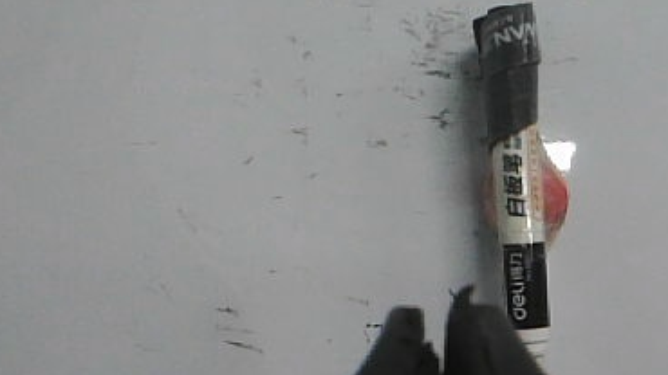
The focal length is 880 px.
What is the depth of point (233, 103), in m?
0.321
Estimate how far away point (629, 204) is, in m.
0.315
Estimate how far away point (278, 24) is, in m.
0.322
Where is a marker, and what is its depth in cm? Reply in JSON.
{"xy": [504, 33], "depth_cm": 29.2}
